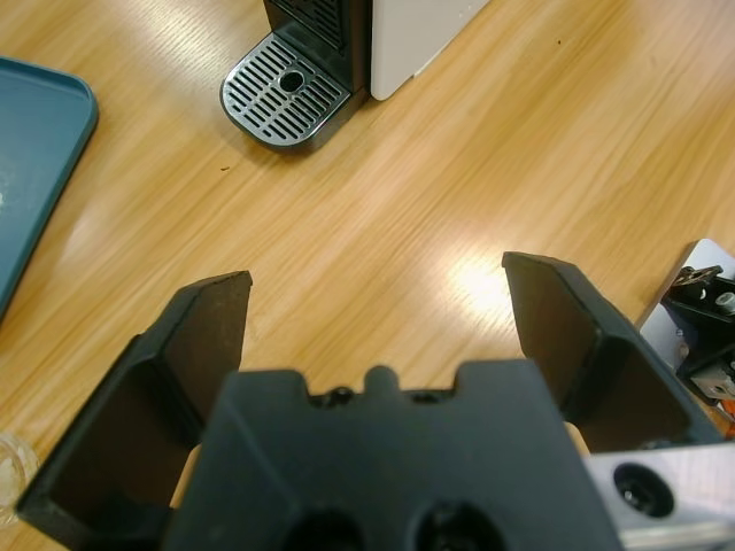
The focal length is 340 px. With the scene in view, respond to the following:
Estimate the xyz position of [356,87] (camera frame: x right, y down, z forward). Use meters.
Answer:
(-0.014, -0.158, 0.256)

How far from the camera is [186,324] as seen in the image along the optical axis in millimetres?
83

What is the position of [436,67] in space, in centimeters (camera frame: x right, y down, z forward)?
(5.4, -20.1, 29.7)

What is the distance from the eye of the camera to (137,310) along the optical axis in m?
0.26

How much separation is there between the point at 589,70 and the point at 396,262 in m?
0.25

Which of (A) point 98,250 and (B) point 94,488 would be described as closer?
(B) point 94,488

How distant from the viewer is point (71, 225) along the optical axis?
26.2 centimetres

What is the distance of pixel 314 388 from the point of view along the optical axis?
9.96 inches

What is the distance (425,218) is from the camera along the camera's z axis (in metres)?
0.28

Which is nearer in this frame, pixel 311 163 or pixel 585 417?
pixel 585 417

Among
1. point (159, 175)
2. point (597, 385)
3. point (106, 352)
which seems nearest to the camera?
point (597, 385)

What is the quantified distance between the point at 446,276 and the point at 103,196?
0.28 meters

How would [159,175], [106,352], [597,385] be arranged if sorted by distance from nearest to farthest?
[597,385]
[106,352]
[159,175]

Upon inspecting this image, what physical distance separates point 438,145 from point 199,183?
0.646 feet

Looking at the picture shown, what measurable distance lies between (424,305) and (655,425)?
0.662ft

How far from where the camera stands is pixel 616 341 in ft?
0.23

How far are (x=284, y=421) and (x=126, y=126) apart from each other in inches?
13.19

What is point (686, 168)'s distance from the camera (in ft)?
0.96

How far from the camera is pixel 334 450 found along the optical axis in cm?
4.6

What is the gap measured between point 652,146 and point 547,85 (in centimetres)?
10.7

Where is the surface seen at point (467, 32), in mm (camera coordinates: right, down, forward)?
(83, -237, 303)

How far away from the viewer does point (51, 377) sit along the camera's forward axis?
245 millimetres
